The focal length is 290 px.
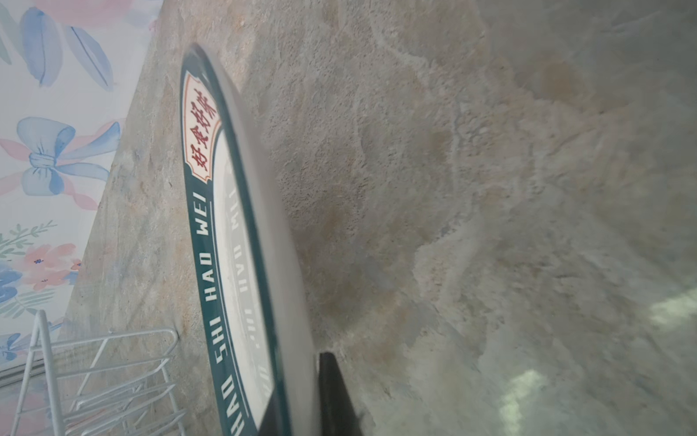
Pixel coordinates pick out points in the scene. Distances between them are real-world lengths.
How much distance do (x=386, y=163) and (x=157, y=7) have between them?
38.2 centimetres

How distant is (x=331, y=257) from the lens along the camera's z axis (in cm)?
18.5

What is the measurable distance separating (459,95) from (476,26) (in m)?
0.029

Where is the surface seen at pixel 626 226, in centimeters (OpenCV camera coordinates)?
(9.6, 0.2, 11.8)

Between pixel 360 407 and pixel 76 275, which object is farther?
pixel 76 275

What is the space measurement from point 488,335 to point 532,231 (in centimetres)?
4.7

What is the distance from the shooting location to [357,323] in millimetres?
177

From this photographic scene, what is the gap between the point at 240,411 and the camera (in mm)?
155

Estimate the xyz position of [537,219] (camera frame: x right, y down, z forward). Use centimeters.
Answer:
(7.5, 0.0, 13.1)

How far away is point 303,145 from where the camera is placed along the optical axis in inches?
7.67

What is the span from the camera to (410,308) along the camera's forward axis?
0.527ft

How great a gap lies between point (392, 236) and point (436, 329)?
0.154 ft

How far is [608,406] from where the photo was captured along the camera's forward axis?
12.4 centimetres

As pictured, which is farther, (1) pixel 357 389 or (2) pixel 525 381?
(1) pixel 357 389

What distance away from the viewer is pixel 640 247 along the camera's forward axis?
11.7cm

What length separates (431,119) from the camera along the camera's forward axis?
15.1 centimetres

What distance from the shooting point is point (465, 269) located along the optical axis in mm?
146

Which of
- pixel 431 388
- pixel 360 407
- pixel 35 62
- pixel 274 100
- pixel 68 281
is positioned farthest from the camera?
pixel 68 281

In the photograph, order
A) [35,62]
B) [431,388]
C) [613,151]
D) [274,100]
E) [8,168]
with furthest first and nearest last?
[8,168] → [35,62] → [274,100] → [431,388] → [613,151]

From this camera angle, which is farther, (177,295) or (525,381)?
(177,295)

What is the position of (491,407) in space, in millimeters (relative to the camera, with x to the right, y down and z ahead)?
(61, 78, 144)

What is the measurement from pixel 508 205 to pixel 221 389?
17.7 cm

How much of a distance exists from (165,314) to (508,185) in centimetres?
35.1
